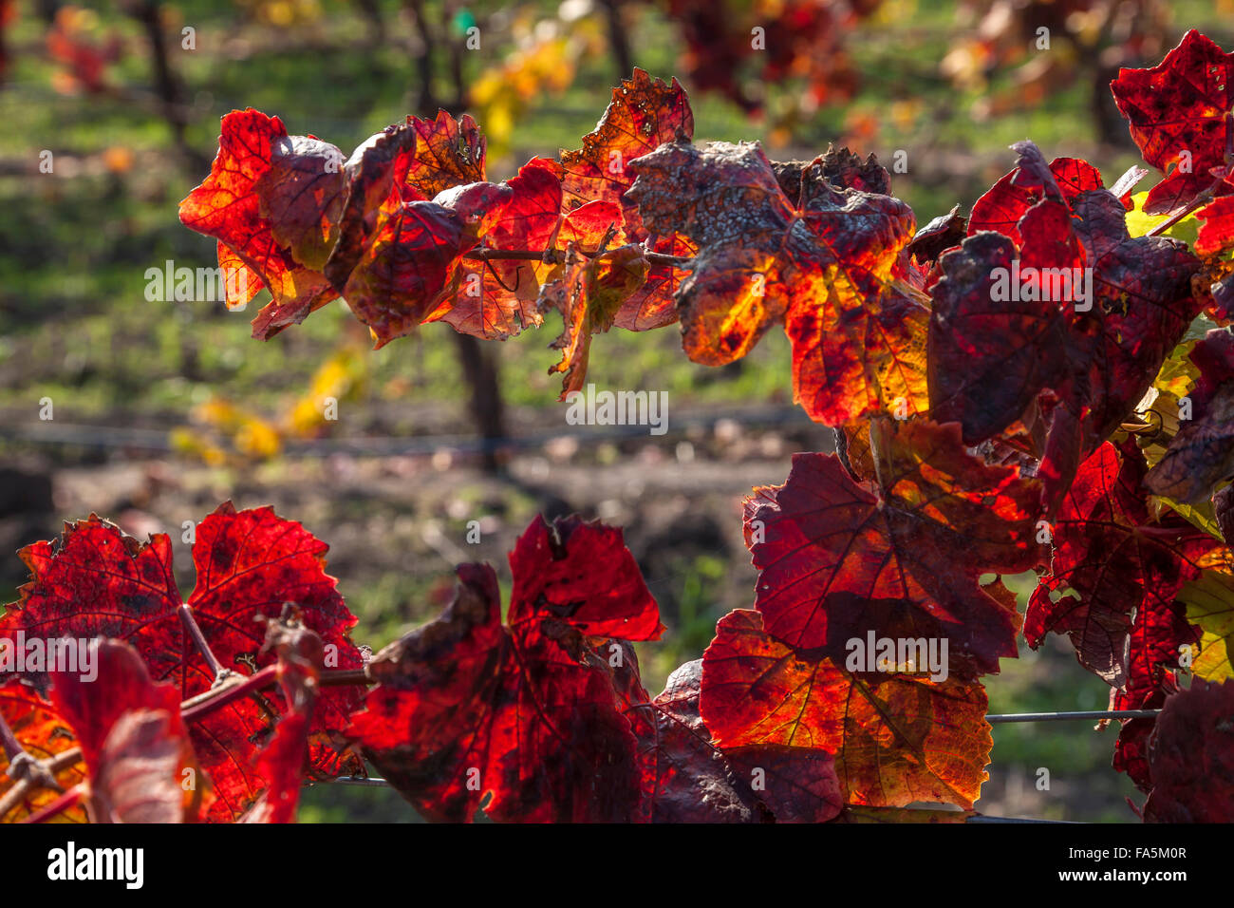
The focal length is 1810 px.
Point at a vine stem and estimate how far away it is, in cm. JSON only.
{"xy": [554, 252], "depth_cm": 82.5}
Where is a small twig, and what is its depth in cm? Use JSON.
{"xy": [227, 693], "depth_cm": 70.3}
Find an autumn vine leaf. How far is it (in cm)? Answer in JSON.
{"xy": [1054, 317], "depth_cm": 75.6}
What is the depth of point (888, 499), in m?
0.791
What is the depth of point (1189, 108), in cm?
87.7
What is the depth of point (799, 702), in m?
0.816
